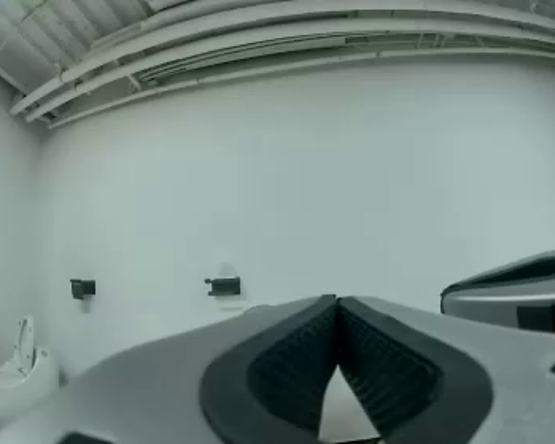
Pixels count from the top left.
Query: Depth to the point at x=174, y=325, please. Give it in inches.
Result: About 57.6 inches.
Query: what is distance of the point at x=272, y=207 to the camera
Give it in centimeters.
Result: About 145.9 centimeters.
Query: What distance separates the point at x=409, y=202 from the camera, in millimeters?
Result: About 1272 millimeters.
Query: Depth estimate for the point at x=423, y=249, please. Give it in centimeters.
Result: About 120.5 centimeters.
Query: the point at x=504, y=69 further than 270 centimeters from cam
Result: No.
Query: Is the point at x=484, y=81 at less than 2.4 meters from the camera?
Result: Yes.
